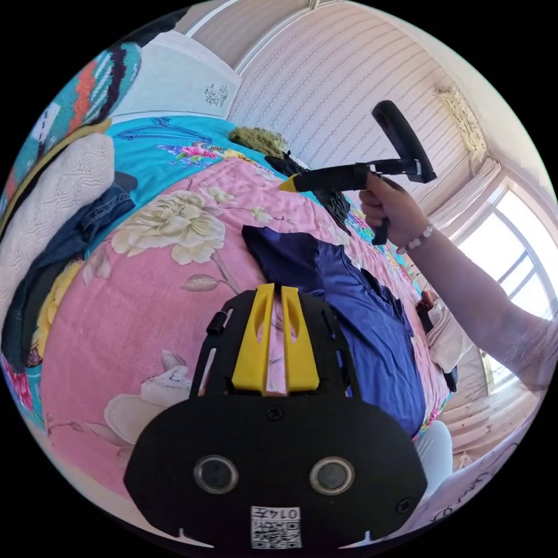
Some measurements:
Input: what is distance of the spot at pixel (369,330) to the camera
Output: ~35 cm
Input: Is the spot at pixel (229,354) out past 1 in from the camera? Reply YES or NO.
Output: YES
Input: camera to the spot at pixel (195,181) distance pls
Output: ~32 cm
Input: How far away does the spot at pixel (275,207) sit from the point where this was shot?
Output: ~43 cm
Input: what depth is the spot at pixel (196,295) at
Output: ~17 cm
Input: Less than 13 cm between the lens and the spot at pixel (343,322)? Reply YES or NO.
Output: NO
